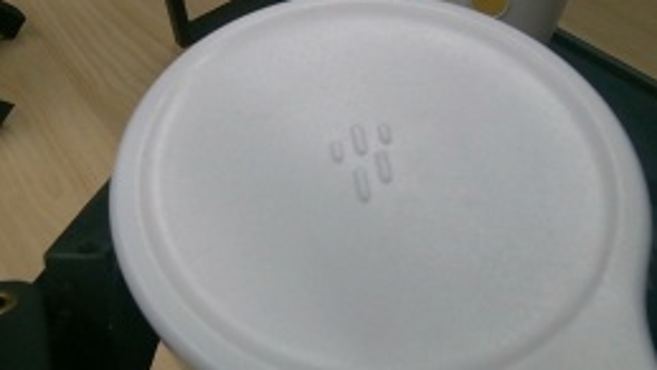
what is distance of the point at (625, 19) to the camera
(in cm) -> Somewhere near 42.5 centimetres.
What depth does the camera see the point at (82, 130) at? (in cm) -> Its depth is about 34.3 centimetres.
Which is closer to where the photo was taken from, the point at (79, 107) or the point at (632, 8)? -> The nearer one is the point at (79, 107).
I want the one farther from the camera, the point at (402, 368) or the point at (87, 44). -> The point at (87, 44), it's more distant.
The point at (625, 19) is how far from the point at (79, 107)? (in cm) -> Around 40.6 centimetres.
What's the depth to the point at (92, 21)? (in cm) -> Roughly 40.5 centimetres.
How far is the point at (87, 44) located from the point at (92, 21)? (in cm) -> It's about 2.6 centimetres.
how far the point at (82, 130) from the point at (632, 8)
(in cm) -> Around 41.7 centimetres.
